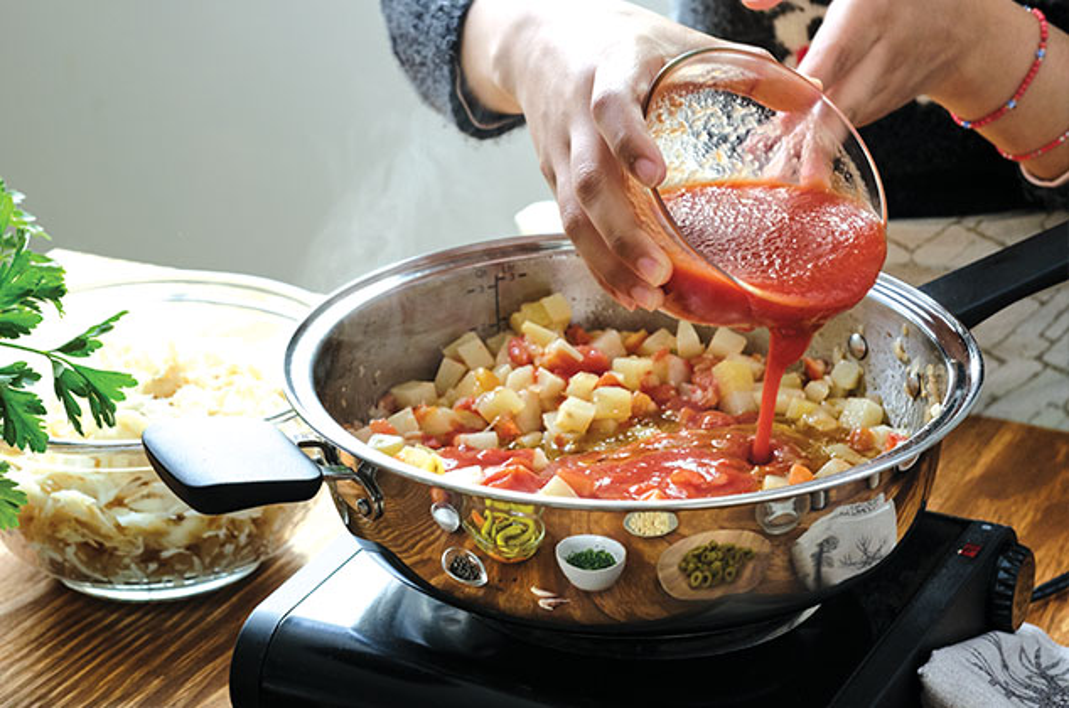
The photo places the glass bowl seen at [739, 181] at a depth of 743 mm.
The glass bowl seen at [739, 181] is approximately 110 mm in width.
